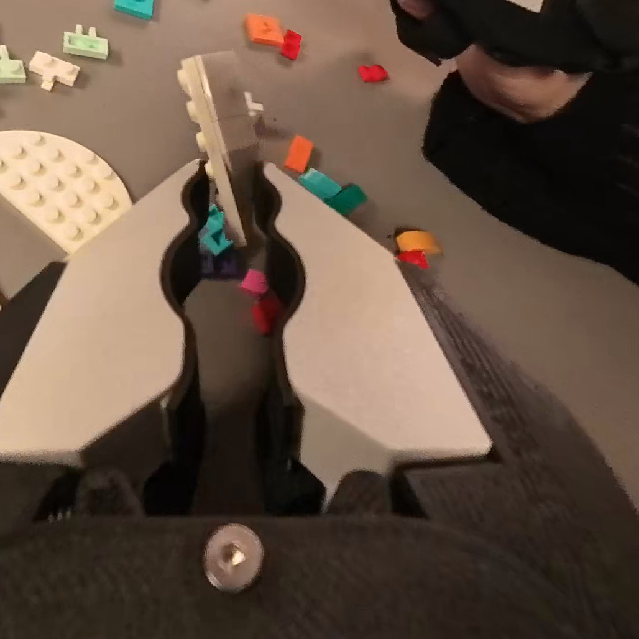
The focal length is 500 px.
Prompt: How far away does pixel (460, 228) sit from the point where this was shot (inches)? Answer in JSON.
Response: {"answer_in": 9.5}

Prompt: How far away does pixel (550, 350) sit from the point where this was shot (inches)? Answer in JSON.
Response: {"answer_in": 9.6}

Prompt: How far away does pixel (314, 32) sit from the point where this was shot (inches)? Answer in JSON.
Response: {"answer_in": 9.3}

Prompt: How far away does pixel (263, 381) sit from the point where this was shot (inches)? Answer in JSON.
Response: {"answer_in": 6.6}

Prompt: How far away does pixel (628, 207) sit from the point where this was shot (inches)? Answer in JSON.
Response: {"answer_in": 10.1}

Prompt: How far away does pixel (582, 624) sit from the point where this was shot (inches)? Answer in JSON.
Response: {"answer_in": 2.3}

